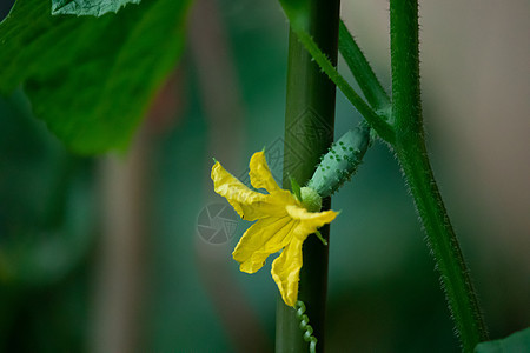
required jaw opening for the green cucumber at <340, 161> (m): 0.01
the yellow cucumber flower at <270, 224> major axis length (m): 0.05
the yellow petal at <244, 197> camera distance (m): 0.25
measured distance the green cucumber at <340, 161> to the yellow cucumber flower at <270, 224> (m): 0.03
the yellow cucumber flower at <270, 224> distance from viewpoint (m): 0.26
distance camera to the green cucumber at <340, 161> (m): 0.26
